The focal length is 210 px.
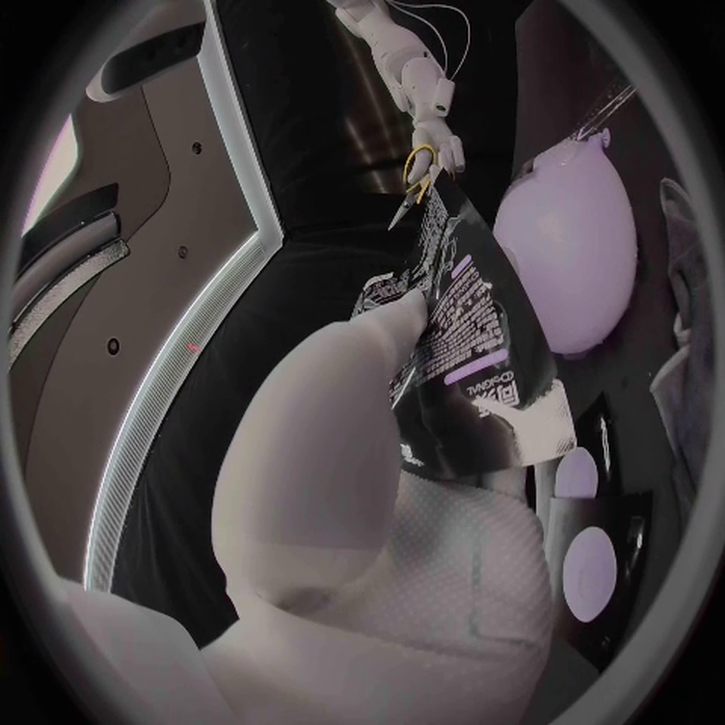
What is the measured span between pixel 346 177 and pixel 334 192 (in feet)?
0.436

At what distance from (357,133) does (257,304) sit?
3.539ft

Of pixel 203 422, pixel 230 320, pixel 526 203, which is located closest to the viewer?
pixel 526 203

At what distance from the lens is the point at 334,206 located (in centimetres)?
128.2

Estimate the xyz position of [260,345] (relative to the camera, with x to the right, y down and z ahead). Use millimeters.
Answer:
(-582, -84, 1053)

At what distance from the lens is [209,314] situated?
1181 mm

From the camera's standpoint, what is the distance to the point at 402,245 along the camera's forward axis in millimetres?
1131

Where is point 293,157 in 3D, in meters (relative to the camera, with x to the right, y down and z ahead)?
(-0.497, -1.150, 1.104)

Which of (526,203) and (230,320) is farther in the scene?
(230,320)

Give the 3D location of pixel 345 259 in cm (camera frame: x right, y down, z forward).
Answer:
(-12.7, -53.3, 123.3)

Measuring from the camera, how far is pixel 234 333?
1.181 m

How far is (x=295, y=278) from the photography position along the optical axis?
1276 mm

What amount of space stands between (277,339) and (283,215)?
0.998m

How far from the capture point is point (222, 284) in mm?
1219

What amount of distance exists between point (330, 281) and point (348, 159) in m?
0.657

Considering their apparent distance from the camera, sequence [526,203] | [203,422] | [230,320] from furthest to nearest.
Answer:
[230,320] → [203,422] → [526,203]

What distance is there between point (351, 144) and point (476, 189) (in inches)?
30.45

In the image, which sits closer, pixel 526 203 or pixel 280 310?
pixel 526 203

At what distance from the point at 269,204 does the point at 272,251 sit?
0.316 metres

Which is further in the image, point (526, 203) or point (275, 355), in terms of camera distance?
point (275, 355)

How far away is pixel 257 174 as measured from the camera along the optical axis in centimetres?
117.0

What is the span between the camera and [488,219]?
0.992m

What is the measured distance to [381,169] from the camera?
3.355ft
